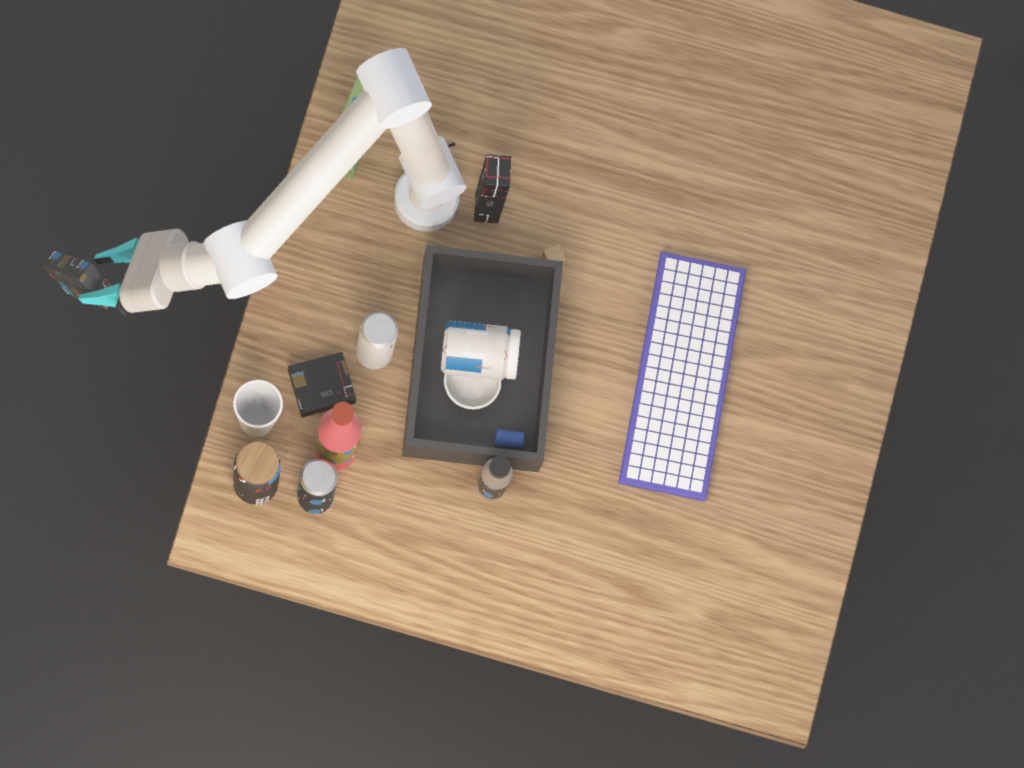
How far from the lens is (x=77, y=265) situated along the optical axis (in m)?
4.268

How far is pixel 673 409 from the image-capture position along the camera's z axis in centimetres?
460.9

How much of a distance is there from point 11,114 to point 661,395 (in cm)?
133.4

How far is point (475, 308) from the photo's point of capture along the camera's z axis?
182.23 inches

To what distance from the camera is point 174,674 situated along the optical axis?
5.074m

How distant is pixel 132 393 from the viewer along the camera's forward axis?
203.96 inches

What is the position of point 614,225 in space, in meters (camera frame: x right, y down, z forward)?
(0.152, -0.236, 4.684)

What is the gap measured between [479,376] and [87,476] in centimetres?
90.5

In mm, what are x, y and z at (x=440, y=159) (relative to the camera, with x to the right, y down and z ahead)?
(-100, -314, 4404)

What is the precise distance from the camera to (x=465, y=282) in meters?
4.637

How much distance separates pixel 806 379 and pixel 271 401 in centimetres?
79.2

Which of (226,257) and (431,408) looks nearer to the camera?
(226,257)

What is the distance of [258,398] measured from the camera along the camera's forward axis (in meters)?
4.532

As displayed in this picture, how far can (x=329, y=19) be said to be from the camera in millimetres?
5374

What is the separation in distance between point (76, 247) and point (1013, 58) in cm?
164.9

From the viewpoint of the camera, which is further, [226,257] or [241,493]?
[241,493]

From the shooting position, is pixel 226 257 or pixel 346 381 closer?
pixel 226 257
